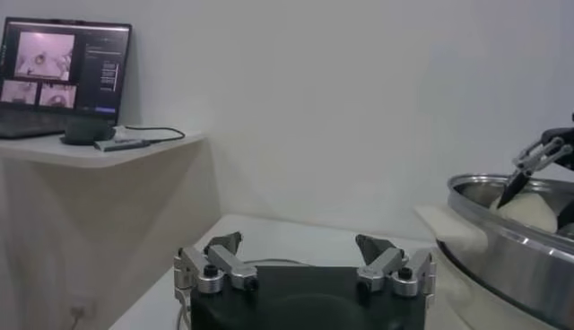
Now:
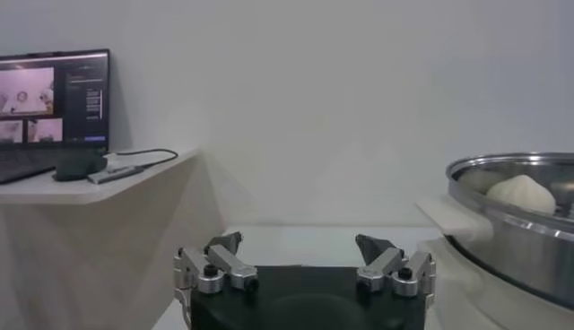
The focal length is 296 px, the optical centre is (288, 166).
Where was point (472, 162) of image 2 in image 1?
[474, 179]
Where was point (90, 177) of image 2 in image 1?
[97, 143]
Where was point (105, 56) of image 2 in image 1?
[126, 30]
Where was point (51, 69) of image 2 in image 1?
[72, 37]
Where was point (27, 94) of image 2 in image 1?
[44, 58]
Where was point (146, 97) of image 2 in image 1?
[161, 76]
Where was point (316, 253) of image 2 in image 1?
[308, 250]
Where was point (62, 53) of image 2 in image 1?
[85, 22]
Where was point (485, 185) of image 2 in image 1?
[487, 200]
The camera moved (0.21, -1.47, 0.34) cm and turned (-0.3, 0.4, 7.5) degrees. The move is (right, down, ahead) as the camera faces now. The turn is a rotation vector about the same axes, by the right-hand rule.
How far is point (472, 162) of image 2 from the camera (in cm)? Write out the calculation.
In image 1: (474, 179)
Lens distortion: small
Corrected for the turn = (474, 179) rotated by (0.3, -0.4, -7.5) degrees = (471, 153)
Shift in y = 153 − 162 = -9 px, too small to triangulate
Depth ≈ 42.1 cm
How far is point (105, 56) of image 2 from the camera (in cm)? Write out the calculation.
In image 1: (126, 30)
Lens distortion: small
Corrected for the turn = (126, 30) rotated by (0.3, -0.4, -7.5) degrees = (106, 50)
Shift in y = 50 − 56 = -6 px, too small to triangulate
Depth ≈ 71.4 cm
